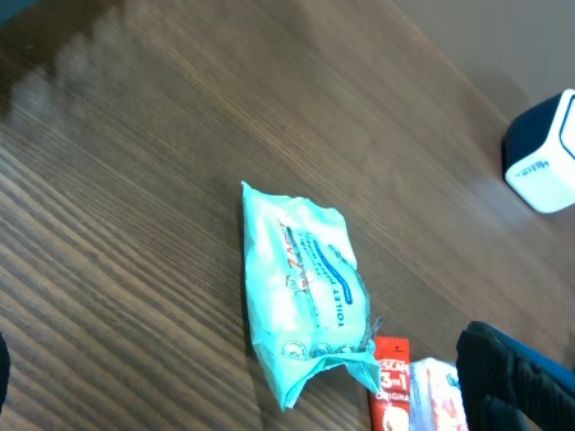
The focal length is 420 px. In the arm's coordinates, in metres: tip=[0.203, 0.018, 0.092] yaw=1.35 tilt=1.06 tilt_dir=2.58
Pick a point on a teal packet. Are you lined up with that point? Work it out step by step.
Teal packet: pixel (308, 297)
Going straight down, the gripper lands at: (105, 384)
Error right in the picture ≈ 0.084 m
Error up in the picture ≈ 0.042 m
Picture right, in the arm's axes = (cos(yaw), sin(yaw)) = (cos(1.35), sin(1.35)) = (0.219, 0.976)
Picture up, in the arm's axes = (-sin(yaw), cos(yaw)) = (-0.976, 0.219)
Move = error right · picture right + error up · picture up = 0.084 · (0.219, 0.976) + 0.042 · (-0.976, 0.219) = (-0.023, 0.091) m
New position = tip + move = (0.203, 0.018) + (-0.023, 0.091) = (0.180, 0.109) m
Length of the move = √((-0.023)² + 0.091²) = 0.094 m
Lined up (within 0.02 m)? 0.094 ≥ 0.02, so no
